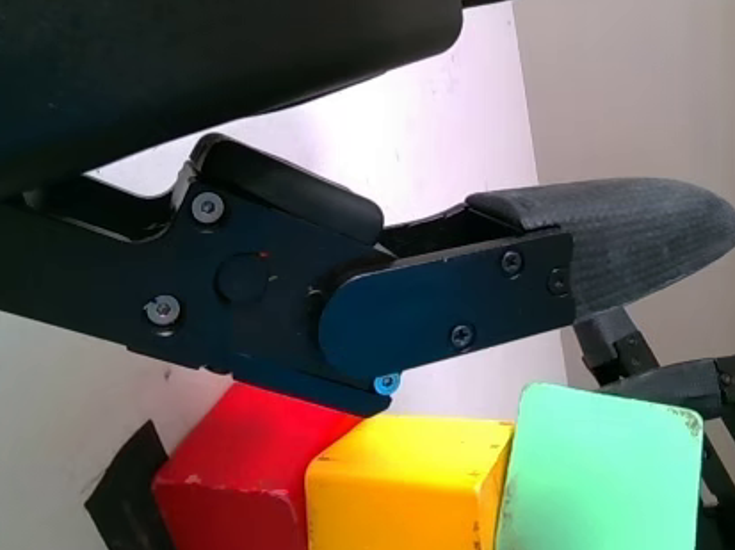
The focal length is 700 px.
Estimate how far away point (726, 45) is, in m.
0.474
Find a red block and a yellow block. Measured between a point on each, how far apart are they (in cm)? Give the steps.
Red block: at (232, 485), depth ~ 17.3 cm
Yellow block: at (406, 493), depth ~ 16.4 cm
Difference across the image ~ 4.3 cm
Depth difference = 17.3 - 16.4 = 0.9 cm
Straight-line distance = sqrt(difference across the image**2 + depth difference**2) = sqrt(4.3**2 + 0.9**2) = 4.4 cm
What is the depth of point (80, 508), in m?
0.168
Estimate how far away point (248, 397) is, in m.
0.206
